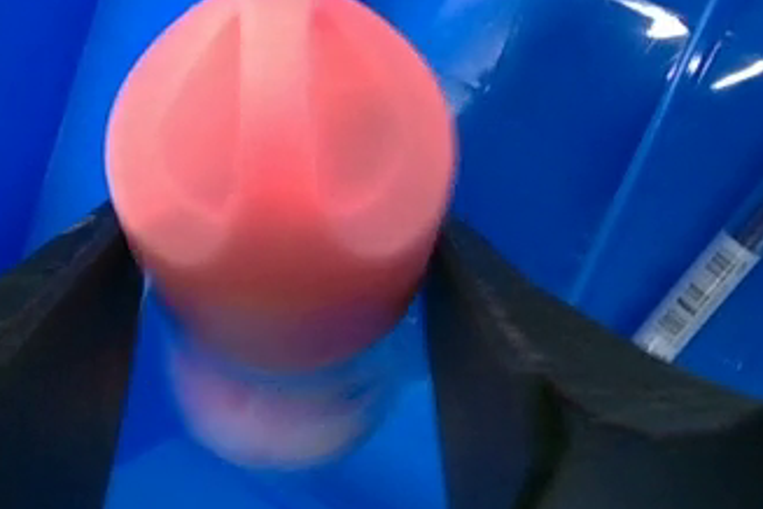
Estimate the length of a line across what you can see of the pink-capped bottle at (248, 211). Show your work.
Real size ≈ 4.3 cm
Edges: (105, 161), (424, 274)
Size in pixels = √((424 - 105)² + (274 - 161)²) = 338 px
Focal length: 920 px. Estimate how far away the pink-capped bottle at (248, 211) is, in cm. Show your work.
Distance = focal length · real size / size in pixels = 920 · 4.3 / 338 = 11.7 cm
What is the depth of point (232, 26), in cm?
11.2
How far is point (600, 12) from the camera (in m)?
0.210
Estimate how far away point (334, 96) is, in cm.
10.9
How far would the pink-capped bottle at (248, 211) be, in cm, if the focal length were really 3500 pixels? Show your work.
Distance = focal length · real size / size in pixels = 3500 · 4.3 / 338 = 44.5 cm
